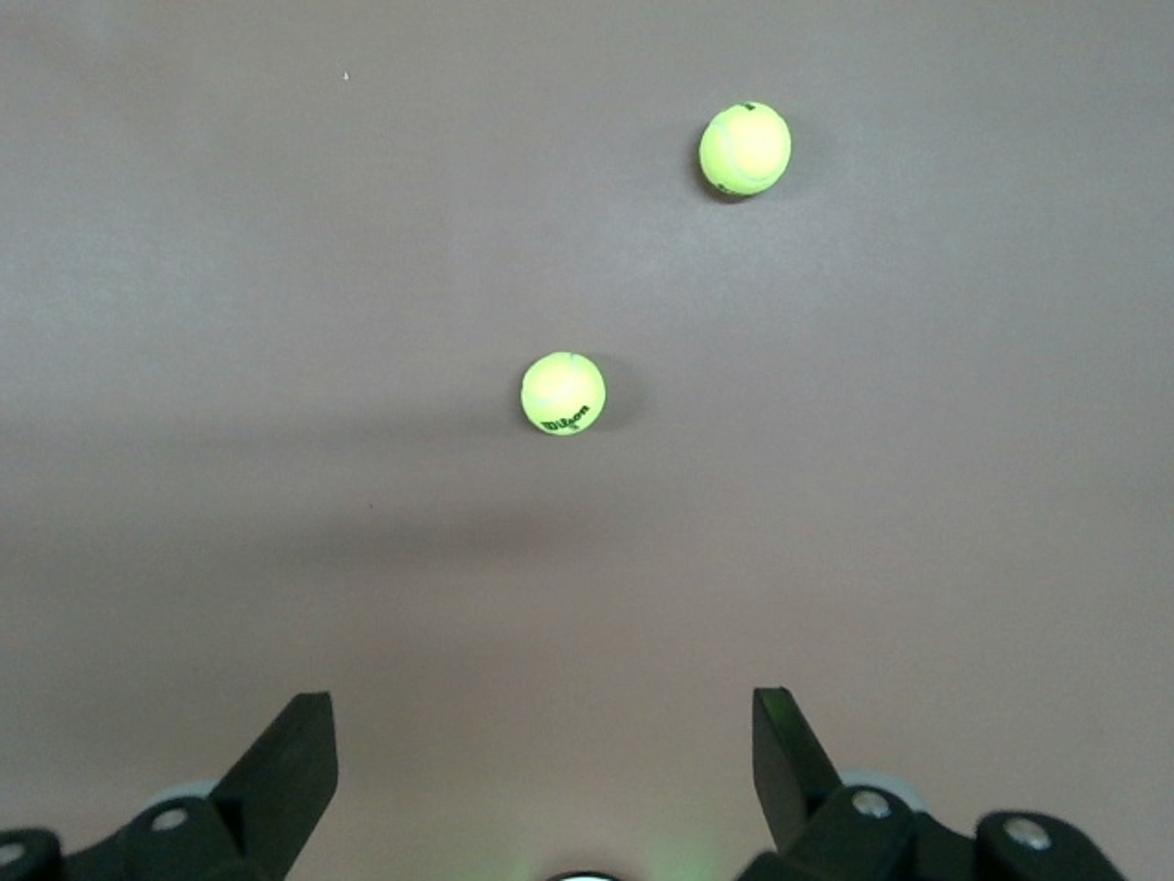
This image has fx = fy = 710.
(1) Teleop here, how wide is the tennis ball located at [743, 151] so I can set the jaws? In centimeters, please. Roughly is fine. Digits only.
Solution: 7
